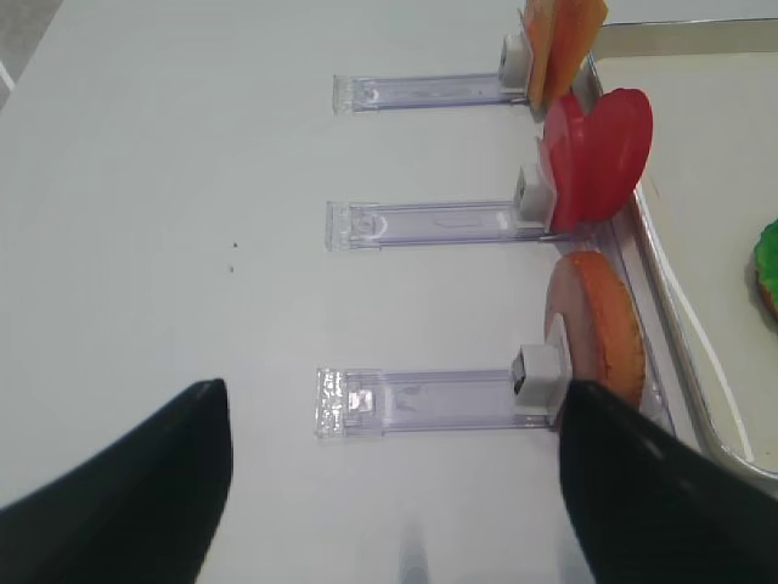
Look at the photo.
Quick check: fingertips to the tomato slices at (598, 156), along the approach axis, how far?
That'd be 24.7 cm.
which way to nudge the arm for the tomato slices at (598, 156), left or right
Easy: right.
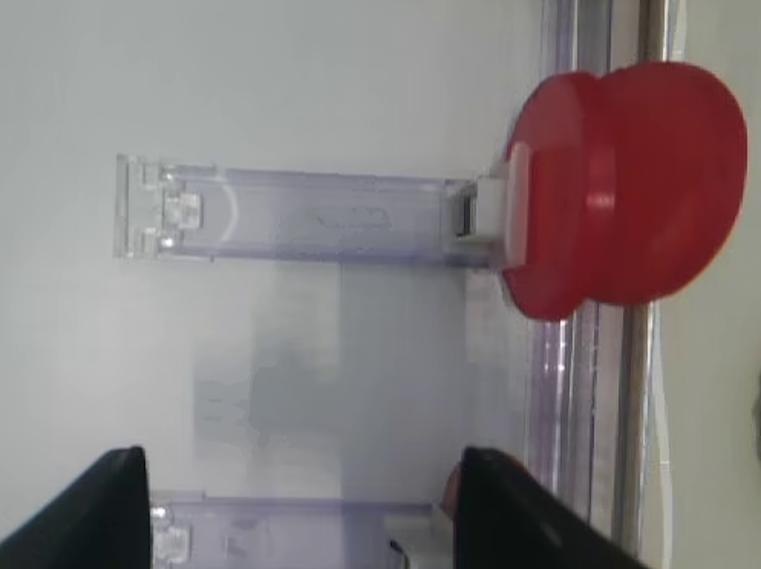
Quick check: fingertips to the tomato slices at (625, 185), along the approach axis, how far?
That'd be 13.6 cm.
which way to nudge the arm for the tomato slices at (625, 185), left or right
Easy: right.
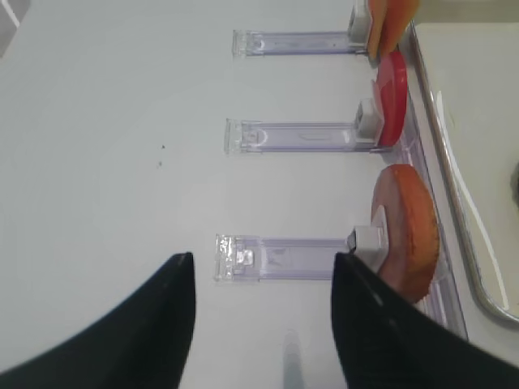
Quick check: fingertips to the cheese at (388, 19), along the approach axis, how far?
That'd be 32.1 cm.
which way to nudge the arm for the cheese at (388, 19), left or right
Easy: right.
